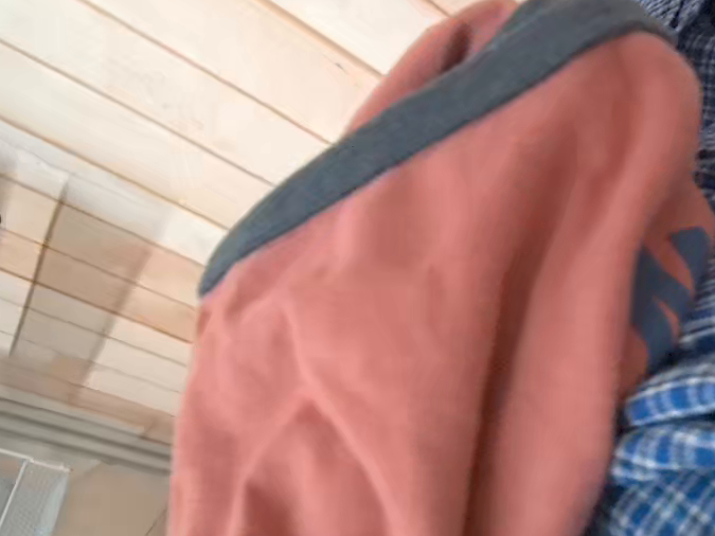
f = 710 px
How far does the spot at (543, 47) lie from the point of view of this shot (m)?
Approximately 0.142 metres.
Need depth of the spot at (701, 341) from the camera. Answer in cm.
Estimated at 11.6 centimetres.
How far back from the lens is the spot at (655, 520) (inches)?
It's 4.2 inches away.
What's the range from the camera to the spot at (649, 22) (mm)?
146 millimetres from the camera.
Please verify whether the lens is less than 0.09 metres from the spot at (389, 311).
no
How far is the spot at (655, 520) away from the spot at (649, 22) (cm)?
They're about 9.7 centimetres apart.
